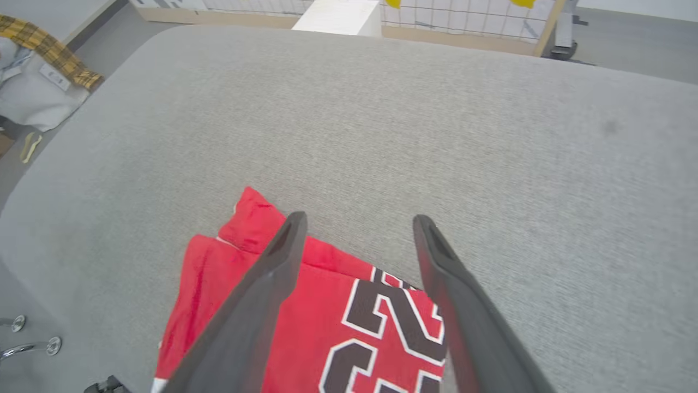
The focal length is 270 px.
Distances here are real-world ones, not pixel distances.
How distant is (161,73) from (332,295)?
0.467m

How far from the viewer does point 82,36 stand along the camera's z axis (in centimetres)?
150.9

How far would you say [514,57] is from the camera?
12.85 inches

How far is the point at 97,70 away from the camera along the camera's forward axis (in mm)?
1342

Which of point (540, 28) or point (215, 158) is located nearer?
point (215, 158)

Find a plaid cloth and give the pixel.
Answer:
(49, 51)

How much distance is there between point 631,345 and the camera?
0.172 m

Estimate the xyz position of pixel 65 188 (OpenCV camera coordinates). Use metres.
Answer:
(-0.398, -0.008, 0.358)

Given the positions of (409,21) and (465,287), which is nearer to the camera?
(465,287)

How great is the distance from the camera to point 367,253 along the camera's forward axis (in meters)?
0.231

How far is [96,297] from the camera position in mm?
276

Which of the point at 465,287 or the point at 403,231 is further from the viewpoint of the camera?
the point at 403,231

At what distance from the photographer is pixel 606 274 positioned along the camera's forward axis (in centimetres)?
19.3

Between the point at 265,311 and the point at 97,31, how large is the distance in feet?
7.666

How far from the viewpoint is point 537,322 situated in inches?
7.40

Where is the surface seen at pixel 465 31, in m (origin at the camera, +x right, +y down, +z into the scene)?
(0.339, -0.475, 0.774)

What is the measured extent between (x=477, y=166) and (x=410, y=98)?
11.2cm

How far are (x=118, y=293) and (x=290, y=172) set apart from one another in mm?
221
